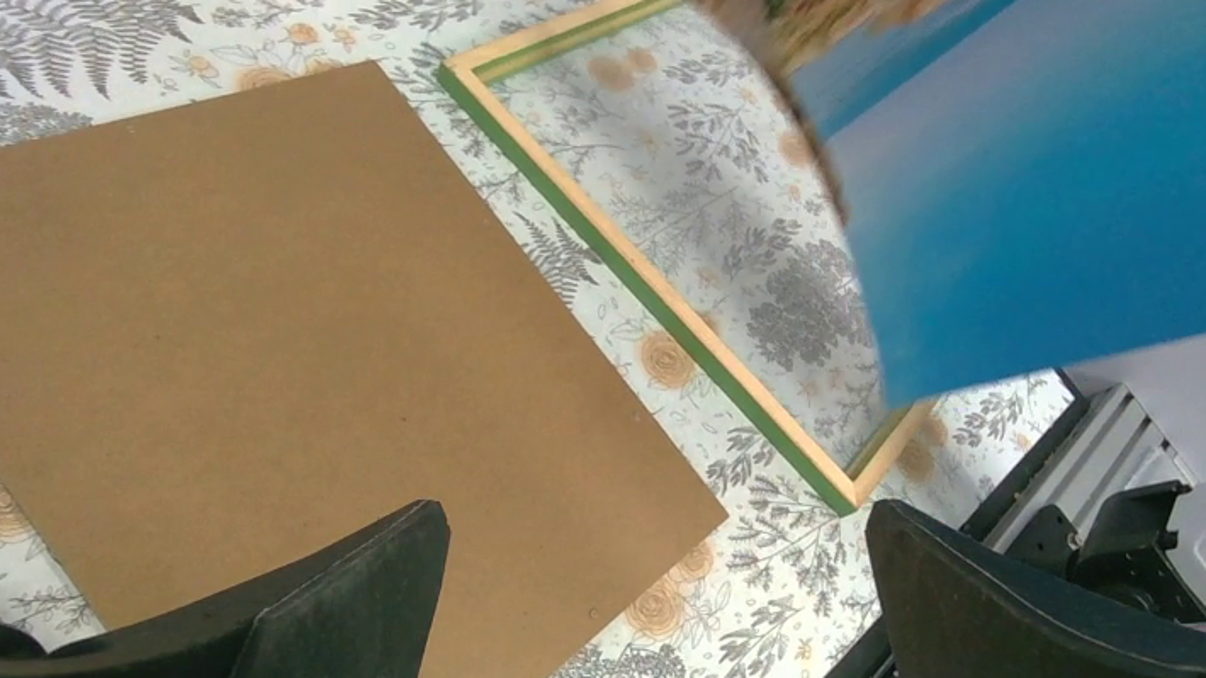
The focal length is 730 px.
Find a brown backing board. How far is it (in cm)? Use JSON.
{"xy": [269, 347], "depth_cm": 41.0}
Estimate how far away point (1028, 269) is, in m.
0.399
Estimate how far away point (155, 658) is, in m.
0.065
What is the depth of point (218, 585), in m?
0.356
